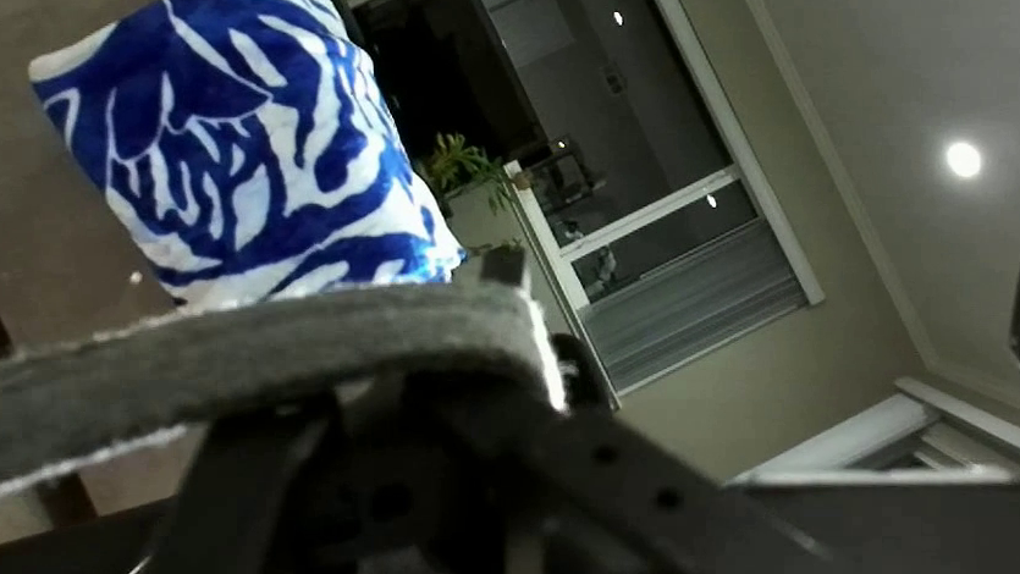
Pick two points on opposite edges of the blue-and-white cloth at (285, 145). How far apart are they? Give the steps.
Real size ≈ 43.6 cm
Edges: (128, 228), (380, 97)
Size in the image = sqrt((380 - 128)^2 + (228 - 97)^2) = 284 px
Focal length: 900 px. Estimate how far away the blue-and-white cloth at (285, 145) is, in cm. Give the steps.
Distance = focal length * real size / size in the image = 900 * 43.6 / 284 = 138.2 cm
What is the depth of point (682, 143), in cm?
452.6
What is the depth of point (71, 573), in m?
0.493
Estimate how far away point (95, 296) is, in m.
1.487
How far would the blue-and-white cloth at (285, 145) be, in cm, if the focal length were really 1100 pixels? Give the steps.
Distance = focal length * real size / size in the image = 1100 * 43.6 / 284 = 168.9 cm
